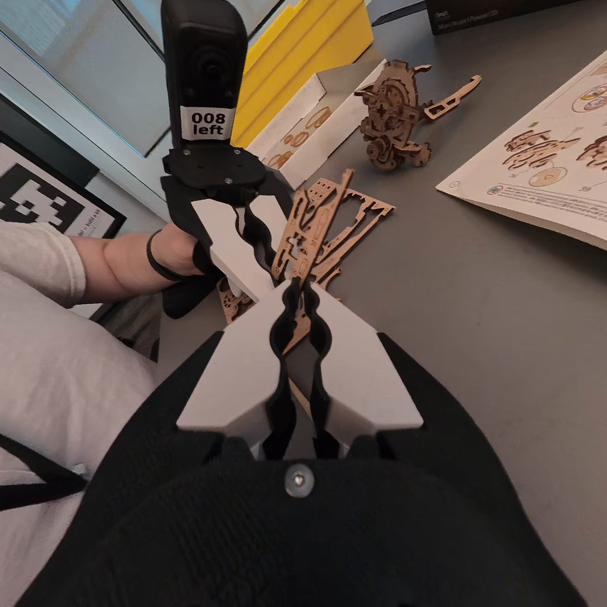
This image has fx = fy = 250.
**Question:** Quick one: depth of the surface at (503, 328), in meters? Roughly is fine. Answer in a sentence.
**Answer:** The surface at (503, 328) lies at roughly 0.13 meters from the camera.

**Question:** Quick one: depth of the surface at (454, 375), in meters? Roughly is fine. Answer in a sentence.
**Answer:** The surface at (454, 375) lies at roughly 0.13 meters from the camera.

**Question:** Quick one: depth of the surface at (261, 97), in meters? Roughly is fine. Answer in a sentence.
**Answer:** The surface at (261, 97) lies at roughly 0.41 meters from the camera.

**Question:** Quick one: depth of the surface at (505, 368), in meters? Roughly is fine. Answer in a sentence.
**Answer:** The surface at (505, 368) lies at roughly 0.12 meters from the camera.

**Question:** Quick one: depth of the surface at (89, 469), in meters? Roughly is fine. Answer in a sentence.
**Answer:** The surface at (89, 469) lies at roughly 0.22 meters from the camera.

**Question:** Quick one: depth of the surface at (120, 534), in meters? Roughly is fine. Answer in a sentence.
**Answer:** The surface at (120, 534) lies at roughly 0.04 meters from the camera.

